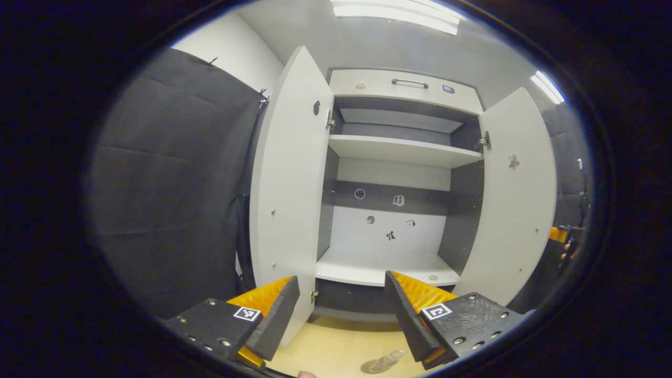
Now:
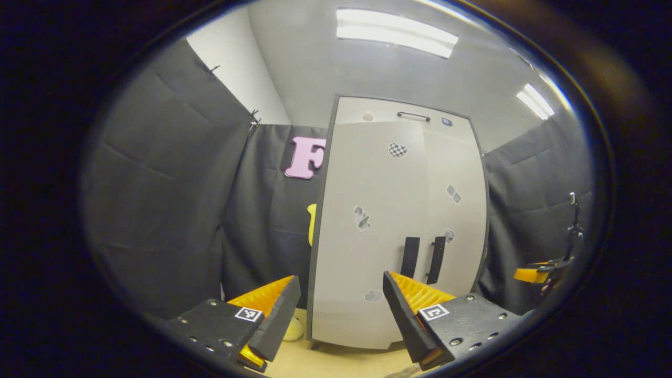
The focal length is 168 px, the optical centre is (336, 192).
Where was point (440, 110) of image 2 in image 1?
[441, 78]
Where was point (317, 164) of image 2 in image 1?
hidden
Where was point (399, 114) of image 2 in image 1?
[393, 82]
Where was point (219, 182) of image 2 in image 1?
[232, 159]
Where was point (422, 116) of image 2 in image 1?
[420, 83]
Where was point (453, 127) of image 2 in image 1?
[455, 94]
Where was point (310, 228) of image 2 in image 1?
hidden
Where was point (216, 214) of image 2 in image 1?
[231, 189]
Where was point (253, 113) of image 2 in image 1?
[261, 92]
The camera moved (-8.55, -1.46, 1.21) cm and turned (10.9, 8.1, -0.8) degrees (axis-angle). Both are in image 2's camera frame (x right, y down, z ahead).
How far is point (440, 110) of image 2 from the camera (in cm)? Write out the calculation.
Same point in image 1: (441, 78)
Lens distortion: too large to triangulate
Depth by eye ≈ 48.3 cm
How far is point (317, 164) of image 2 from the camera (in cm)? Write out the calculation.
Same point in image 1: hidden, so can't triangulate
Depth by eye ≈ 100.5 cm
